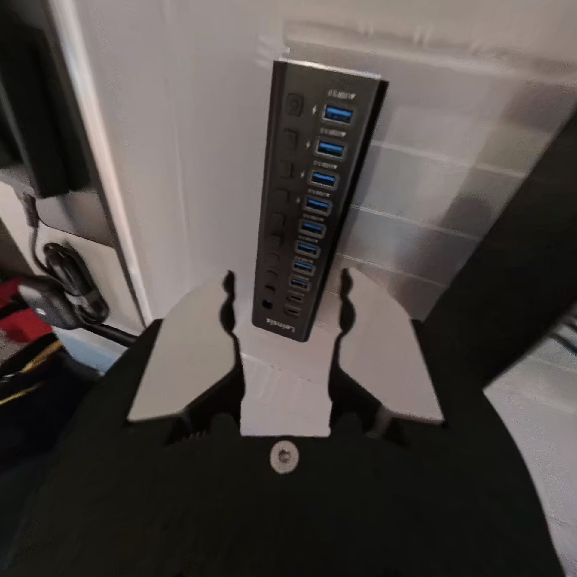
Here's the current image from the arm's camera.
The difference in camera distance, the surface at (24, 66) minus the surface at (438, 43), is 5 centimeters.
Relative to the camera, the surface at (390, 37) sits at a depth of 11 centimeters.
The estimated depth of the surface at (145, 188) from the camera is 19 centimeters.
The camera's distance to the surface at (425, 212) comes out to 14 centimeters.
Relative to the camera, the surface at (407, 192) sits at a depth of 14 centimeters.
